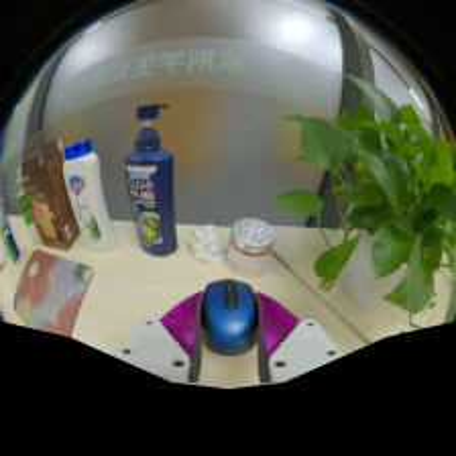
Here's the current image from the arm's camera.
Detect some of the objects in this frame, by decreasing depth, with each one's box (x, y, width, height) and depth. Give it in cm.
crumpled white paper: [187, 224, 35, 41], 29.2 cm
glass jar: [228, 218, 47, 59], 24.4 cm
dark blue pump bottle: [124, 104, 53, 152], 20.0 cm
white bottle: [63, 138, 55, 114], 18.4 cm

